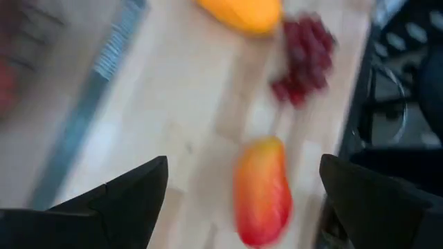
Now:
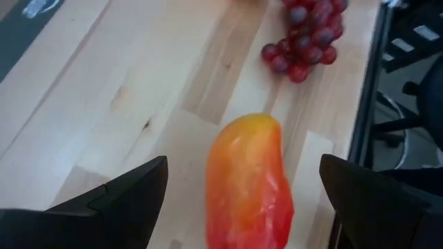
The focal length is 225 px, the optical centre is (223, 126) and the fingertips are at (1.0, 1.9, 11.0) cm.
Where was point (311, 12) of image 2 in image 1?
[308, 51]
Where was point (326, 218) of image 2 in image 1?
[318, 202]
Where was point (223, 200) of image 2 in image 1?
[246, 200]
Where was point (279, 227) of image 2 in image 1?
[283, 215]
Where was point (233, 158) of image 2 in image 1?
[251, 173]
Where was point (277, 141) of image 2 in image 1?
[281, 158]
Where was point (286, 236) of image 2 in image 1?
[288, 220]
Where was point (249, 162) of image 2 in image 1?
[261, 176]
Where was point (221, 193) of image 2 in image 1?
[244, 196]
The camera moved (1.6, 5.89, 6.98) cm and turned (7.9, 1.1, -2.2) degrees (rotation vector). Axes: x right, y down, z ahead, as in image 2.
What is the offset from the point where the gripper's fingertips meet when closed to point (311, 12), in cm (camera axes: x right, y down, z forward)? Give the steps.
Match in image 1: (308, 51)
Lens distortion: small
With the camera's turn undone = (308, 51) rotated by (-7.9, -1.1, 2.2) degrees = (302, 88)
Shift in y = 88 - 12 = 76 px
Pixels from centre = 88 - 126 = -38 px
Depth = (focal length * move down - pixels from centre * move ahead) / shift = (225 * 5.89 - (-38) * 6.98) / 76 = (1325.25 - (-265.24)) / 76 = 1590.49 / 76 = 20.9 cm
Right of the camera ~ 8.3 cm
Down from the camera ~ -10.8 cm
Offset = (right, down, depth) - fingertips = (8.3, -10.8, 20.9) - (1.0, 1.9, 11.0) = (7.3, -12.7, 9.9) cm
If I closed now, would that point be between the fingertips? no
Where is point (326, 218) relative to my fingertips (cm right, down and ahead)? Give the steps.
Match in image 1: (318, 202)
Lens distortion: small
With the camera's turn undone = (318, 202) rotated by (-7.9, -1.1, 2.2) degrees = (315, 242)
Shift in y = 242 - 218 = 24 px
Pixels from centre = 242 - 126 = 116 px
Depth = (focal length * move down - pixels from centre * move ahead) / shift = (225 * 5.89 - 116 * 6.98) / 24 = (1325.25 - 809.68) / 24 = 515.57 / 24 = 21.5 cm
Right of the camera = (x - centre x) * depth / focal length = (326 - 223) * 21.5 / 225 = 9.8 cm
Down from the camera = (y - centre y) * depth / focal length = (218 - 126) * 21.5 / 225 = 8.8 cm
Offset = (right, down, depth) - fingertips = (9.8, 8.8, 21.5) - (1.0, 1.9, 11.0) = (8.8, 6.9, 10.5) cm
If I closed now, would that point be between the fingertips? no
